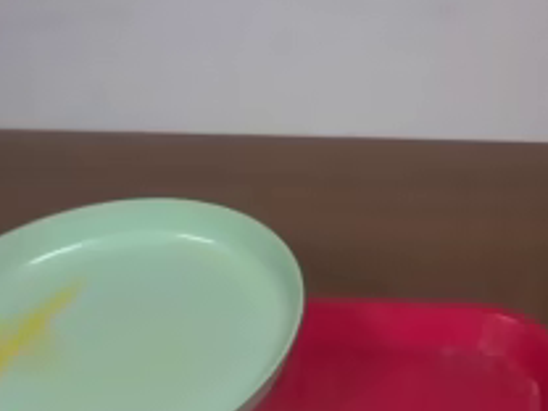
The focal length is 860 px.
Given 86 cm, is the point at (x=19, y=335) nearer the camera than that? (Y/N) Y
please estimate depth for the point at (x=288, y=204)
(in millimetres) 561
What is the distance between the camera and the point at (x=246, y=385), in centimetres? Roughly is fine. 38
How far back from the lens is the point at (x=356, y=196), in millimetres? 563
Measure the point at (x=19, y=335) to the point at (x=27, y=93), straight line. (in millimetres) 323
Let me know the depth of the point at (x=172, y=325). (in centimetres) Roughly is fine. 42
